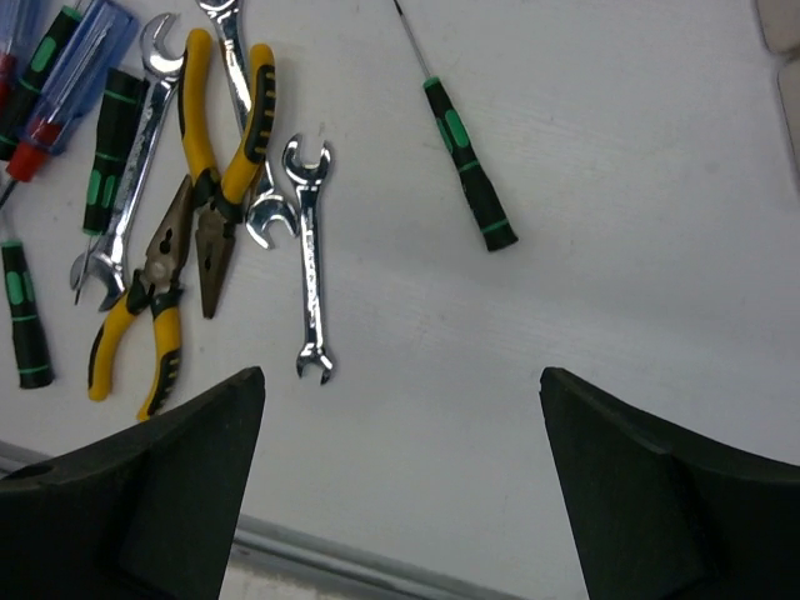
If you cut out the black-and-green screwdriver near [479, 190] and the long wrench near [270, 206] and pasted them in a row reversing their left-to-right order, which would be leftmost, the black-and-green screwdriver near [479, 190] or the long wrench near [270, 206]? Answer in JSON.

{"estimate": "the black-and-green screwdriver"}

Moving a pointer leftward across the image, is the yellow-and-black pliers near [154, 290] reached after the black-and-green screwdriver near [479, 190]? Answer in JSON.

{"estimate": "yes"}

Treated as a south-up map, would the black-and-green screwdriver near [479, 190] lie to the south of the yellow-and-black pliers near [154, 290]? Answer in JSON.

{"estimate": "yes"}

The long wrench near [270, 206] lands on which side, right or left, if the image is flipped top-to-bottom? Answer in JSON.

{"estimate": "left"}

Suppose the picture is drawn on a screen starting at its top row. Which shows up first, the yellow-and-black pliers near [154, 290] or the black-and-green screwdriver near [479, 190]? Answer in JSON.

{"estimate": "the black-and-green screwdriver"}

